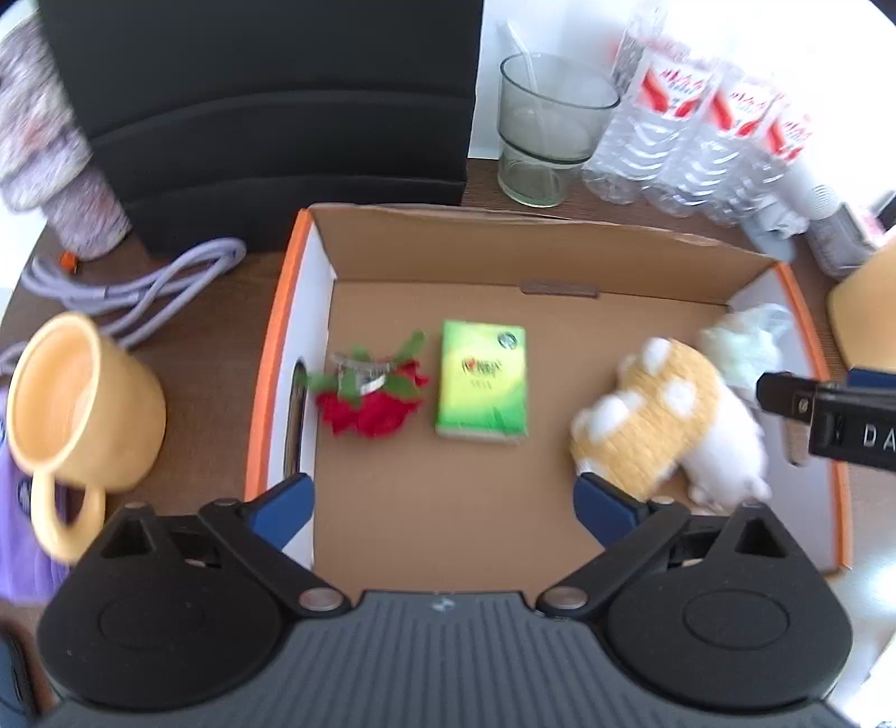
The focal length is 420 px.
Input: From the camera's view, the space between the green tissue pack seen at (x=483, y=357) and the yellow mug seen at (x=101, y=441) lies on which side of the yellow mug seen at (x=101, y=441), right or left?
Output: Right
Input: If the green tissue pack seen at (x=483, y=357) got shoved away from the yellow mug seen at (x=101, y=441), would it move to the right from the camera's view?
Output: Yes
